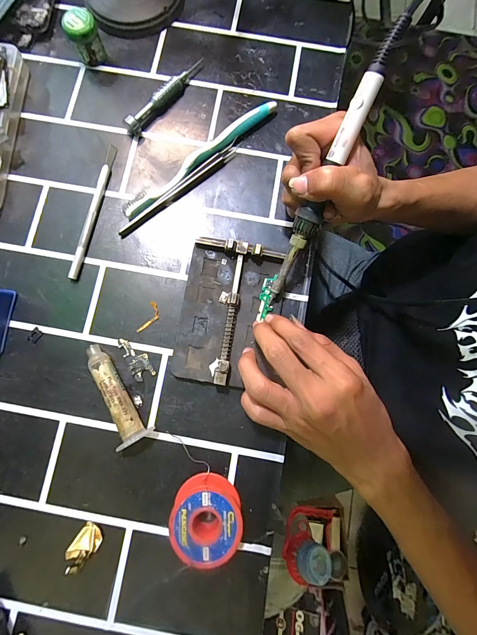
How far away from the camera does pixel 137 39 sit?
11.92 inches

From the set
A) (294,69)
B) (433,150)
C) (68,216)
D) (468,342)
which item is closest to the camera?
(468,342)

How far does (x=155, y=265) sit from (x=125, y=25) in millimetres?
264

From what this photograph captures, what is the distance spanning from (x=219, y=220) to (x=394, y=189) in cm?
16.0

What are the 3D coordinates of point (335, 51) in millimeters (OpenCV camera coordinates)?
(107, -298, 319)

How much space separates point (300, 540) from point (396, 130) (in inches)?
53.51

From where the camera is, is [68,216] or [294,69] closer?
[68,216]

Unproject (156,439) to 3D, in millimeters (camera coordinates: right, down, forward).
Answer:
(-71, 103, 269)

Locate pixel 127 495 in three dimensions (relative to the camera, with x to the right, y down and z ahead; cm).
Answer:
(-9.3, 14.7, 26.5)

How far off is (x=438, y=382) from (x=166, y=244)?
11.44 inches

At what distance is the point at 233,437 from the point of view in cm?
27.3

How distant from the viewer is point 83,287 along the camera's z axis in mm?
281

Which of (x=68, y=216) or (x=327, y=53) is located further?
(x=327, y=53)

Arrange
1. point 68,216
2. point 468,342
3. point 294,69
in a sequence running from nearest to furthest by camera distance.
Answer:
point 468,342 → point 68,216 → point 294,69

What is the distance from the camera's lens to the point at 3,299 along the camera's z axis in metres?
0.262

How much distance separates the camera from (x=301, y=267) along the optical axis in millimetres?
291

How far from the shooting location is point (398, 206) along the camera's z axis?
0.273m

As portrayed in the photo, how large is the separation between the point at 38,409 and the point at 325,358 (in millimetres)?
247

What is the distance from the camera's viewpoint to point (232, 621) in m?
0.259

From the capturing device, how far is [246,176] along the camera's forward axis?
298 millimetres

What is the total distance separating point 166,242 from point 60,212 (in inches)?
4.32

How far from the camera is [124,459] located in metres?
0.267

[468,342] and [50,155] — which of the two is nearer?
[468,342]
